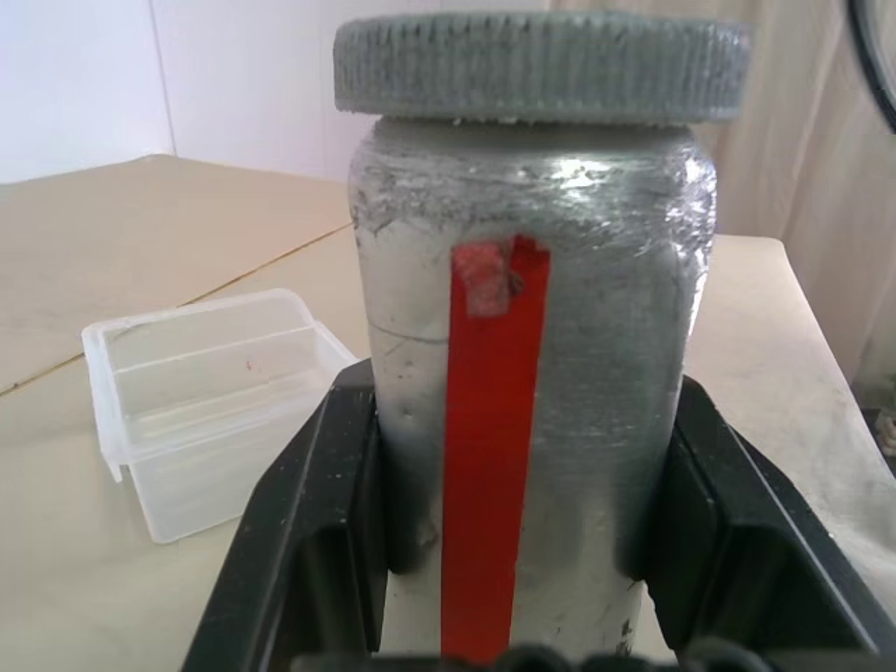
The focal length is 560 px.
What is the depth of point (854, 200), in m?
0.949
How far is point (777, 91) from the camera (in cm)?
91.5
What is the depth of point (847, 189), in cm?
94.5
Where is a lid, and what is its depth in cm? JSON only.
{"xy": [542, 63], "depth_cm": 5.4}
